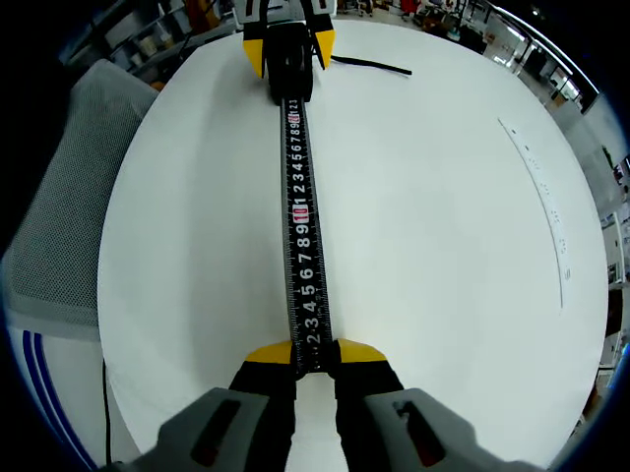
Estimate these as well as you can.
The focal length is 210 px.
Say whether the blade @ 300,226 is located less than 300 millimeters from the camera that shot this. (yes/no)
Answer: Yes
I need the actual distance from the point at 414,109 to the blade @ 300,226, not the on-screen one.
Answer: 190 millimeters
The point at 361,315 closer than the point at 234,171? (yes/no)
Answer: Yes
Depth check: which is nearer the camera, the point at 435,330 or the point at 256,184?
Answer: The point at 435,330
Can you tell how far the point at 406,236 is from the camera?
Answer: 142 millimeters
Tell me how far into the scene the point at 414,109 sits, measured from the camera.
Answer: 179 millimeters
